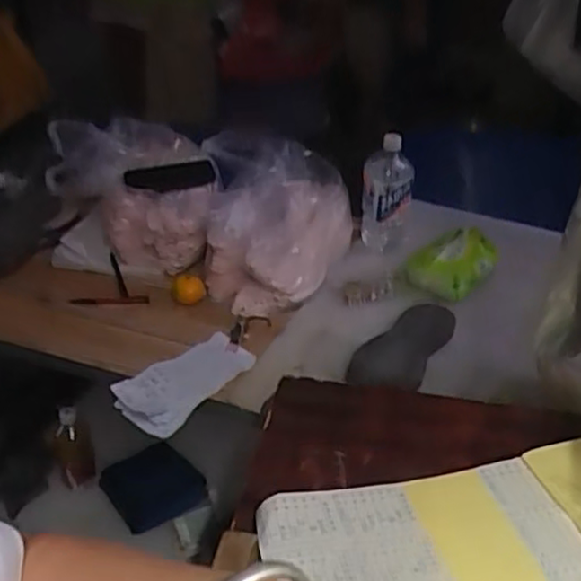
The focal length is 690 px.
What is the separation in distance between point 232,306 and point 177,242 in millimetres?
140

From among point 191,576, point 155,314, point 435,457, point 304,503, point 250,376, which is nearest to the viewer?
point 191,576

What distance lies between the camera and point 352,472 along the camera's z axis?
636 millimetres

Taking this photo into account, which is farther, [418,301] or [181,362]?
[418,301]

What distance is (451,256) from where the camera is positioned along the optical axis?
3.826 ft

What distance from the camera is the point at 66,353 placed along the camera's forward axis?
1026 millimetres

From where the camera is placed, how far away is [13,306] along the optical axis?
1.101m

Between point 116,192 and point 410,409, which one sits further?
point 116,192

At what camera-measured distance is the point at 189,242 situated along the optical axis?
1.136 metres

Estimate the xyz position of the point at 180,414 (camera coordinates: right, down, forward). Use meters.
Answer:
(-0.151, 0.170, 0.935)

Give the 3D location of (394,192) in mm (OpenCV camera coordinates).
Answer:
(175, -164, 1159)

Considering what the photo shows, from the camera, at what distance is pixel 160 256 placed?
1175 millimetres

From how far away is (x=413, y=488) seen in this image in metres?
0.589

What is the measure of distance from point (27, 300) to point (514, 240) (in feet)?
2.717

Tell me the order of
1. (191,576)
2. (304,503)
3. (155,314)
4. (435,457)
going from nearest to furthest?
(191,576) → (304,503) → (435,457) → (155,314)

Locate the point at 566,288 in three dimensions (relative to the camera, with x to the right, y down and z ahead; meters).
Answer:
(0.266, -0.002, 0.665)

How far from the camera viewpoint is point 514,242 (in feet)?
3.921

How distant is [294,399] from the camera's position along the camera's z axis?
0.695 metres

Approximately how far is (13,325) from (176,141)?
414 mm

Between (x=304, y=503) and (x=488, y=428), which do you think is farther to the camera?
(x=488, y=428)

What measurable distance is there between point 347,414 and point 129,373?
44.2 cm

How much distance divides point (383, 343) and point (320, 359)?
0.333 feet

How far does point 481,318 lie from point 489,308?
0.084ft
